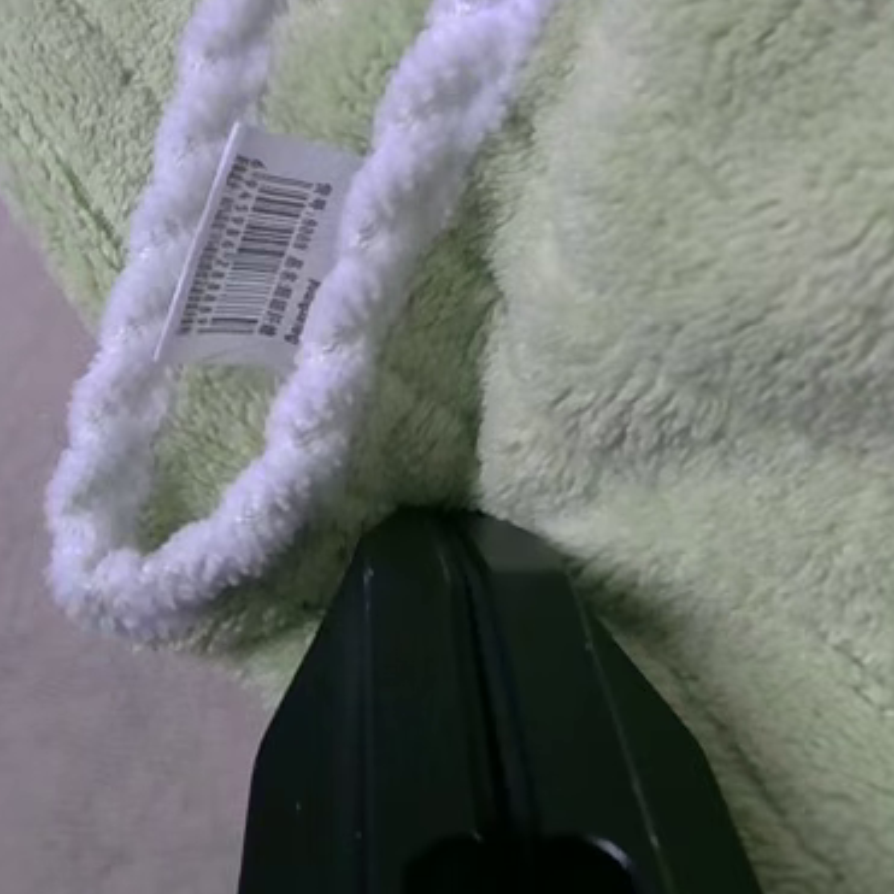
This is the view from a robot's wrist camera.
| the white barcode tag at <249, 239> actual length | 21 millimeters |
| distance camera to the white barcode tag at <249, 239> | 85 millimeters |
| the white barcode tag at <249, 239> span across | 12 millimeters |
